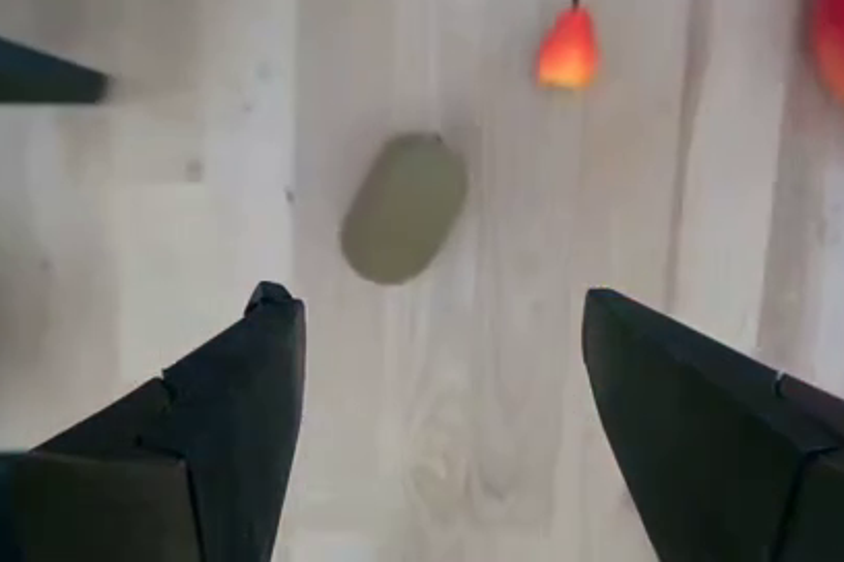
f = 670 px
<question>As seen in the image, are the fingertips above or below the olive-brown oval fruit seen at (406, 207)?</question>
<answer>below</answer>
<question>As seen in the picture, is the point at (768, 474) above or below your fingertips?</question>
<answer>below</answer>
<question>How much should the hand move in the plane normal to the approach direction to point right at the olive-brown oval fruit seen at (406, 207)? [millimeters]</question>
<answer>1 to the right / 49 down</answer>
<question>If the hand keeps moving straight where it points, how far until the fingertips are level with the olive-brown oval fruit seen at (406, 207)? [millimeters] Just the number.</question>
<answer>178</answer>
